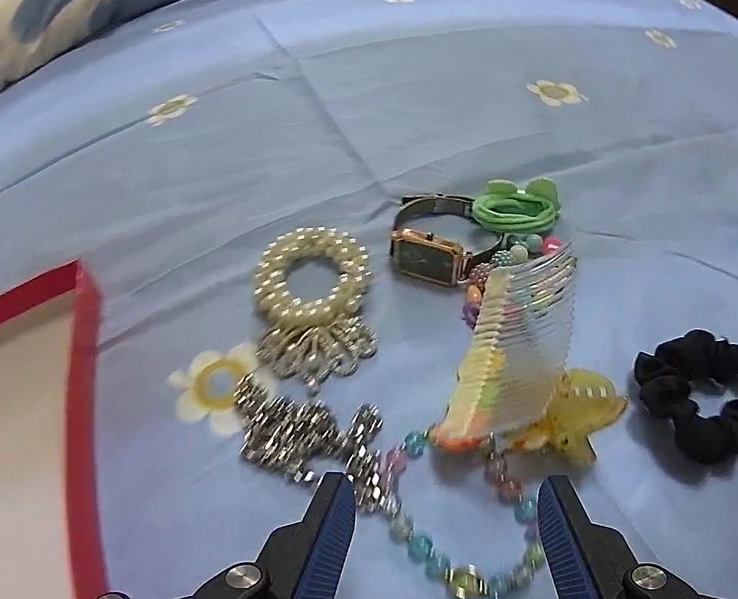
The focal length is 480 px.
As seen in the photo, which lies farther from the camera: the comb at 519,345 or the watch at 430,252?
Farther: the watch
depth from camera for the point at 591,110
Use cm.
Estimated at 33 cm.
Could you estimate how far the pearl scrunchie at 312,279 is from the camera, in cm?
About 24 cm from the camera.
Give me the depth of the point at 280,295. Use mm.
That's 217 mm.
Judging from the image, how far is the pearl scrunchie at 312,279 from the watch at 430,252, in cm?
Just about 6 cm.
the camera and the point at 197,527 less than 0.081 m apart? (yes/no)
No.
